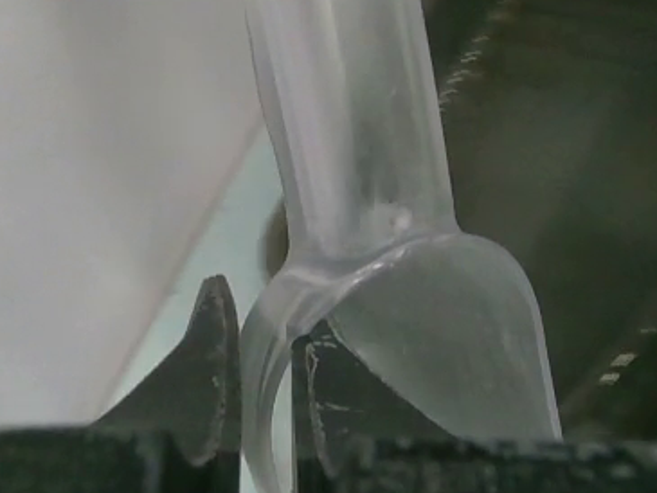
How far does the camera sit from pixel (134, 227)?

56.5 centimeters

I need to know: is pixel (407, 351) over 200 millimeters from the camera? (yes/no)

no

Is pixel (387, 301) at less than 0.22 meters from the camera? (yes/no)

yes

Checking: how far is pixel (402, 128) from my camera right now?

10.7 centimeters

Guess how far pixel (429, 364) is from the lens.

11.7 centimeters

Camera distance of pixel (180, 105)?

55.2 centimeters

